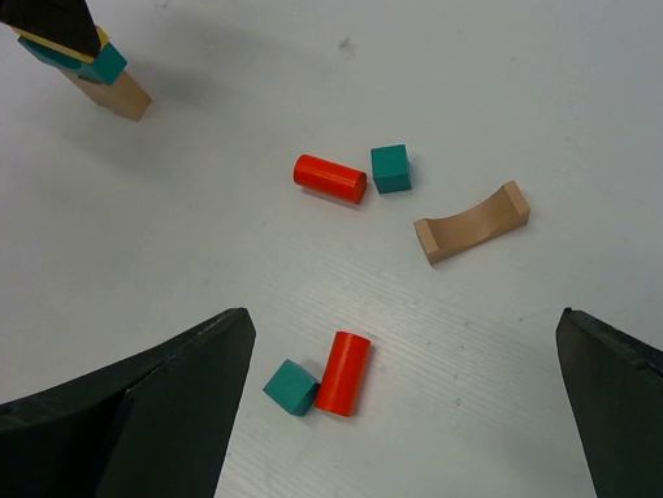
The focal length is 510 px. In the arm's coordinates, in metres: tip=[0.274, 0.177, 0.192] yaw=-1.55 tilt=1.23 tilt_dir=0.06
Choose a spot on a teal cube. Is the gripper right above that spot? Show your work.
Teal cube: at (389, 160)
Where the gripper would land: (441, 391)
Error right in the picture ≈ -0.030 m
Error up in the picture ≈ 0.156 m
Picture right, in the arm's axes = (cos(yaw), sin(yaw)) = (cos(-1.55), sin(-1.55)) = (0.021, -1.000)
Picture up, in the arm's axes = (-sin(yaw), cos(yaw)) = (1.000, 0.021)
Move = error right · picture right + error up · picture up = -0.030 · (0.021, -1.000) + 0.156 · (1.000, 0.021) = (0.155, 0.033) m
New position = tip + move = (0.274, 0.177) + (0.155, 0.033) = (0.429, 0.210) m
Distance to move = √(0.155² + 0.033²) = 0.158 m
Lined up (within 0.02 m)? 0.158 ≥ 0.02, so no
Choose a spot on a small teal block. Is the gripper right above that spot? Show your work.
Small teal block: at (294, 388)
Where the gripper would land: (441, 391)
Error right in the picture ≈ -0.089 m
Error up in the picture ≈ 0.001 m
Picture right, in the arm's axes = (cos(yaw), sin(yaw)) = (cos(-1.55), sin(-1.55)) = (0.021, -1.000)
Picture up, in the arm's axes = (-sin(yaw), cos(yaw)) = (1.000, 0.021)
Move = error right · picture right + error up · picture up = -0.089 · (0.021, -1.000) + 0.001 · (1.000, 0.021) = (-0.001, 0.089) m
New position = tip + move = (0.274, 0.177) + (-0.001, 0.089) = (0.273, 0.266) m
Distance to move = √((-0.001)² + 0.089²) = 0.089 m
Lined up (within 0.02 m)? 0.089 ≥ 0.02, so no
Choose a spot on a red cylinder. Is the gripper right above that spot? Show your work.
Red cylinder: at (317, 173)
Where the gripper would land: (441, 391)
Error right in the picture ≈ -0.082 m
Error up in the picture ≈ 0.150 m
Picture right, in the arm's axes = (cos(yaw), sin(yaw)) = (cos(-1.55), sin(-1.55)) = (0.021, -1.000)
Picture up, in the arm's axes = (-sin(yaw), cos(yaw)) = (1.000, 0.021)
Move = error right · picture right + error up · picture up = -0.082 · (0.021, -1.000) + 0.150 · (1.000, 0.021) = (0.148, 0.085) m
New position = tip + move = (0.274, 0.177) + (0.148, 0.085) = (0.422, 0.262) m
Distance to move = √(0.148² + 0.085²) = 0.171 m
Lined up (within 0.02 m)? 0.171 ≥ 0.02, so no
